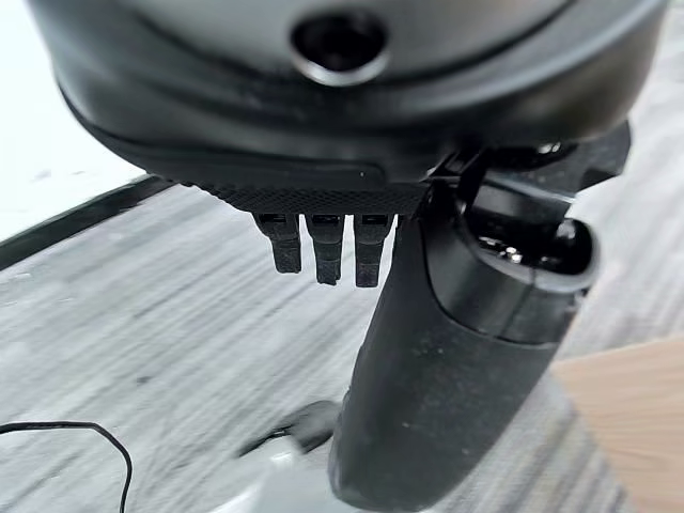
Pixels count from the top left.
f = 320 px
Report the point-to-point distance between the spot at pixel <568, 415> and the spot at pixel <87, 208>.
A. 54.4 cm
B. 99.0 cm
B.
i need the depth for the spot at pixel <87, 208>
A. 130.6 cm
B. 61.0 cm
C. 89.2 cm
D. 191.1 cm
B.
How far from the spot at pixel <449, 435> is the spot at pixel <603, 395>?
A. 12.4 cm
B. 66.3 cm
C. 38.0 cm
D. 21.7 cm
B.
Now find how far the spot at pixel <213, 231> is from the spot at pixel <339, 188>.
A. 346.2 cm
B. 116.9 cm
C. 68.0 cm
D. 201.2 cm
C.
